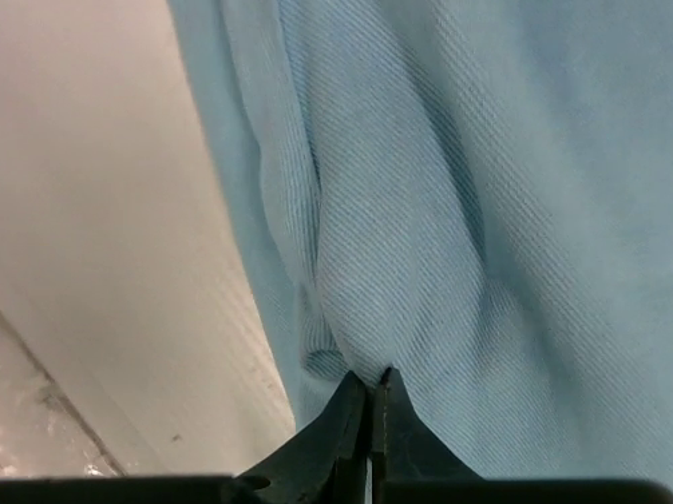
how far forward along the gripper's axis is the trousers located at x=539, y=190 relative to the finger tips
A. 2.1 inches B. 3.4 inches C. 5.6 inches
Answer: A
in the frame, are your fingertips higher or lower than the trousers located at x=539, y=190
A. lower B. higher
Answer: A
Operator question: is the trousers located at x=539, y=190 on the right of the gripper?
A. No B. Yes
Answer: B
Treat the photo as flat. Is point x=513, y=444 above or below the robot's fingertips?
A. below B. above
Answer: A
